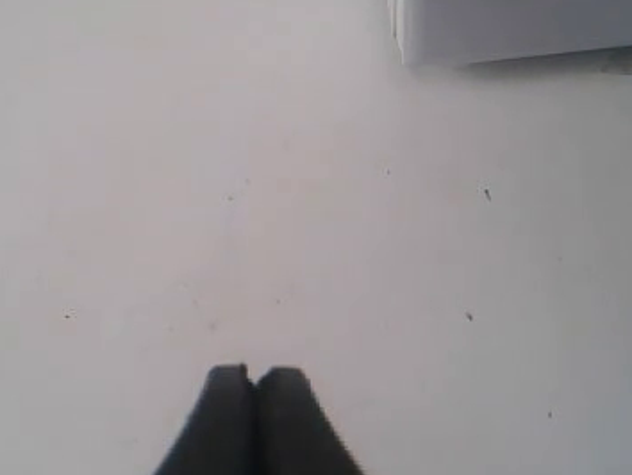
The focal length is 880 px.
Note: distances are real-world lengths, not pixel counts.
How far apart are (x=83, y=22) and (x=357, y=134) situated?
0.218 meters

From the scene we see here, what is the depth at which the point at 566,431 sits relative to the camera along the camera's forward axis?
1.358ft

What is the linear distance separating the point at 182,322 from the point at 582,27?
27.7 centimetres

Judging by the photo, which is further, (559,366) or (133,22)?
(133,22)

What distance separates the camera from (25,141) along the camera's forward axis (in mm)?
536

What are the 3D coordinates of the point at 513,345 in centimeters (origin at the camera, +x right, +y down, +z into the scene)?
(9.5, 5.2, 44.0)

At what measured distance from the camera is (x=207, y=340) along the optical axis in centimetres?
45.1

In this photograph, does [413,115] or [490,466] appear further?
[413,115]

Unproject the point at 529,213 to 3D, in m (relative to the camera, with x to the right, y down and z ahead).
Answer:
(0.114, -0.013, 0.485)

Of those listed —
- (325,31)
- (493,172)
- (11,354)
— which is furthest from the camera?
(325,31)

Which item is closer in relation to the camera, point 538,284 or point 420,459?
point 420,459

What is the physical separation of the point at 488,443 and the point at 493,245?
0.110 metres

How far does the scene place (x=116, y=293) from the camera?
47.0 cm

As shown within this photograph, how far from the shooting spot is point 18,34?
593mm

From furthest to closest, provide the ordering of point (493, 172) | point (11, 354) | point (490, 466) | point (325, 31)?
point (325, 31) > point (493, 172) > point (11, 354) > point (490, 466)

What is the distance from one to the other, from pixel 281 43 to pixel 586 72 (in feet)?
0.619

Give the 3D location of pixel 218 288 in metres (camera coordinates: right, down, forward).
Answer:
(-0.052, 0.027, 0.469)

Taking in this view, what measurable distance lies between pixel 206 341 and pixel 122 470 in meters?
0.075

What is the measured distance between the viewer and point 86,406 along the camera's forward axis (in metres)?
0.434

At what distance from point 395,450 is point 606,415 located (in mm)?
96

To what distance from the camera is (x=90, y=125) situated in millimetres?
541

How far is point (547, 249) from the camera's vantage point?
1.545ft

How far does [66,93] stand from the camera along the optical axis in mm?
558
